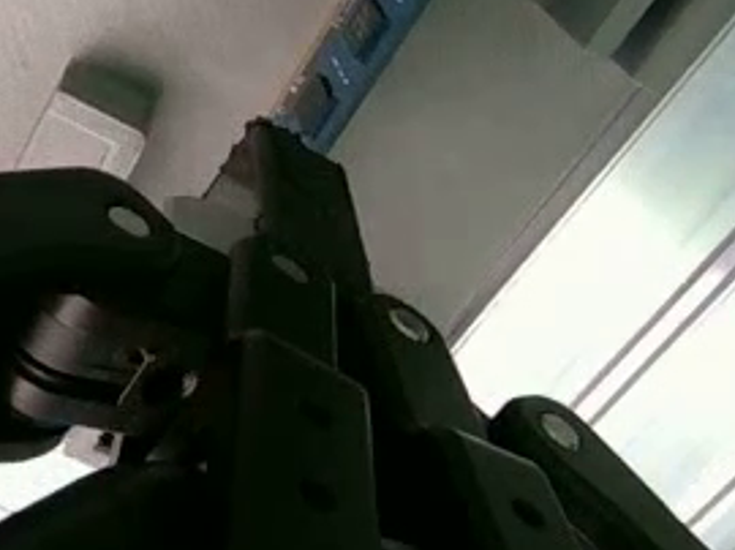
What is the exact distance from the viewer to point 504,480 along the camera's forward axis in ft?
0.342

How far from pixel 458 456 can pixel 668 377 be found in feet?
0.484

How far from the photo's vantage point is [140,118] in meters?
0.186

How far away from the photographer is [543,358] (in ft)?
0.775

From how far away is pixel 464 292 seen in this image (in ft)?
0.724

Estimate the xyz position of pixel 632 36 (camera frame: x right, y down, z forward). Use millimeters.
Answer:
(41, -38, 179)

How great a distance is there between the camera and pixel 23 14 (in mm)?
180

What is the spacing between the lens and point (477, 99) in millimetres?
200

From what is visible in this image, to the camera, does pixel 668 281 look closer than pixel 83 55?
No

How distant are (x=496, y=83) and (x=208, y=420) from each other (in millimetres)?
118

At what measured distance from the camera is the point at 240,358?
0.329 feet

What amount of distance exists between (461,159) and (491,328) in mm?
42

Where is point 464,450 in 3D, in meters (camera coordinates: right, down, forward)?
(0.009, 0.017, 0.107)

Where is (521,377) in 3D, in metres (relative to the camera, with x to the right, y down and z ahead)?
(0.032, 0.022, 0.238)

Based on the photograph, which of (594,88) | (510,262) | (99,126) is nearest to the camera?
(99,126)

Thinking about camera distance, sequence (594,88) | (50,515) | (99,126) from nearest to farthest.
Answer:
(50,515) < (99,126) < (594,88)

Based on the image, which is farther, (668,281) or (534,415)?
(668,281)

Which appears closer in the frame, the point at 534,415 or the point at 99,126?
the point at 534,415

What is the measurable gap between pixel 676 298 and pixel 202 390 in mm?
151

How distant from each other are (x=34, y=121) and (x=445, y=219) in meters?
0.080

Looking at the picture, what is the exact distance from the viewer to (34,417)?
110 millimetres

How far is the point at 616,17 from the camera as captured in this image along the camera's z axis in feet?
0.557

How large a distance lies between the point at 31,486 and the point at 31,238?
152 mm
